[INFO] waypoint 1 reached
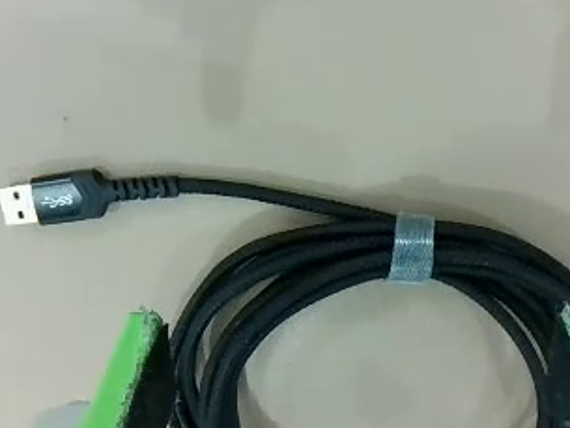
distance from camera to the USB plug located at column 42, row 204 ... 19 cm
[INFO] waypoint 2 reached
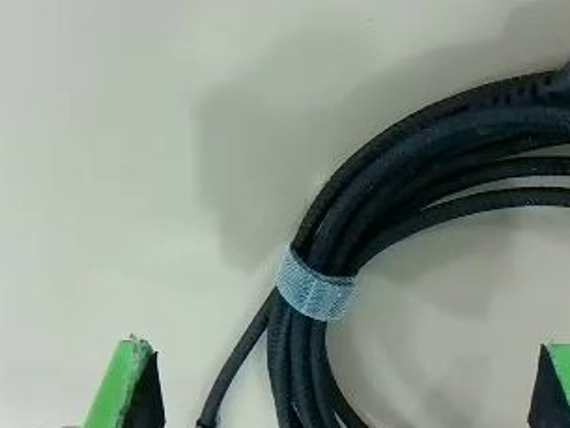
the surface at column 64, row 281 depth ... 20 cm
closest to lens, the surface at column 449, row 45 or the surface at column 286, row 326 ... The surface at column 449, row 45
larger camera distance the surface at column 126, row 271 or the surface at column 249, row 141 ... The surface at column 126, row 271
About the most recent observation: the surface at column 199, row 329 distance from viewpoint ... 20 cm
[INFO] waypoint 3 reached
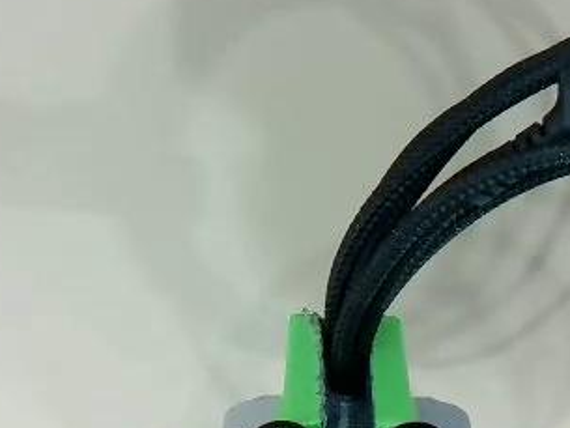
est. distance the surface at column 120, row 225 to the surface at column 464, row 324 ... 13 cm
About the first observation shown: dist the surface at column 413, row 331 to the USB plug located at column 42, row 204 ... 12 cm
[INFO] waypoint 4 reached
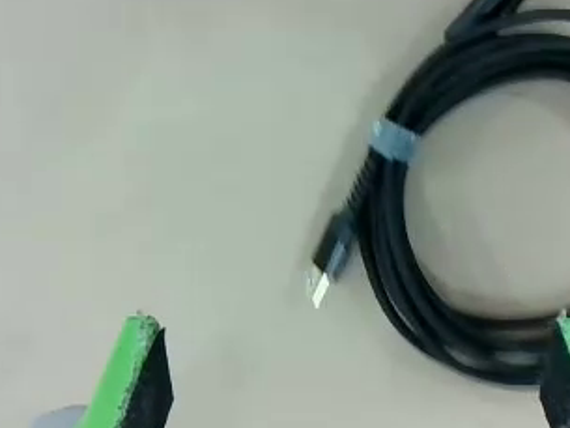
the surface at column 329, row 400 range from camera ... 27 cm
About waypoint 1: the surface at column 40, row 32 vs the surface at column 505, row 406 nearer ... The surface at column 40, row 32
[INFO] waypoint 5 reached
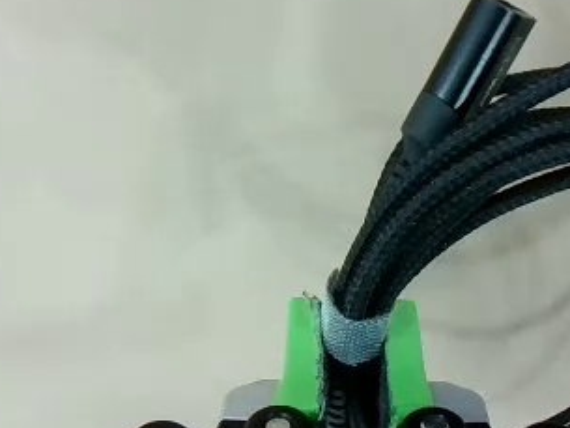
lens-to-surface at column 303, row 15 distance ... 20 cm
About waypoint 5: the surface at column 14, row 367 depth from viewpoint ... 26 cm
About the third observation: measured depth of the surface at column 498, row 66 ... 20 cm
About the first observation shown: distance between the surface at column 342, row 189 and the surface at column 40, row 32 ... 10 cm
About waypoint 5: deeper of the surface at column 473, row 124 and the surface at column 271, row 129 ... The surface at column 271, row 129
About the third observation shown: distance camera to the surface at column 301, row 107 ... 21 cm
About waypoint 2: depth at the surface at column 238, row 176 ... 17 cm
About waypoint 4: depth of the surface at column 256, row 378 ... 28 cm
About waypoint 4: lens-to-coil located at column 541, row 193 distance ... 24 cm
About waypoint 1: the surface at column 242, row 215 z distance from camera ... 20 cm
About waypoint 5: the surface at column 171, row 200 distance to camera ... 22 cm
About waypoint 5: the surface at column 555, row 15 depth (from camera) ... 18 cm
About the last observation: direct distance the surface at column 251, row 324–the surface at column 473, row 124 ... 14 cm
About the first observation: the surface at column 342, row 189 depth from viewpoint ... 19 cm
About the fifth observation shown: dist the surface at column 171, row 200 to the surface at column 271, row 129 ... 4 cm
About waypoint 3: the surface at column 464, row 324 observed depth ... 24 cm
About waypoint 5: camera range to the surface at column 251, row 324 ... 24 cm
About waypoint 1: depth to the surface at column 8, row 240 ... 21 cm
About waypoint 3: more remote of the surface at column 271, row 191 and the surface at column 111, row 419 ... The surface at column 111, row 419
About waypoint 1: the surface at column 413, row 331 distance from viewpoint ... 21 cm
